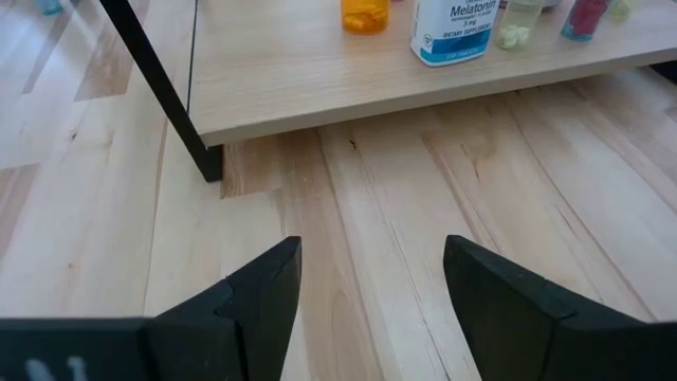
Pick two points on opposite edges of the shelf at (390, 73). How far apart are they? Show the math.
True size ≈ 30.7 cm
Endpoints: (194, 73), (608, 73)
Size in the image = 608 − 194 = 414 px
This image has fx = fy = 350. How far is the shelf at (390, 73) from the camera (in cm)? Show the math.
Distance = focal length × true size ÷ size in the image = 350 × 30.7 ÷ 414 = 26.0 cm
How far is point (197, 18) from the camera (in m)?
0.305
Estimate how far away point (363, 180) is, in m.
0.247
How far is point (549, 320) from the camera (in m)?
0.060
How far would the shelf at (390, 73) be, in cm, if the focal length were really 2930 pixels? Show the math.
Distance = focal length × true size ÷ size in the image = 2930 × 30.7 ÷ 414 = 217.3 cm
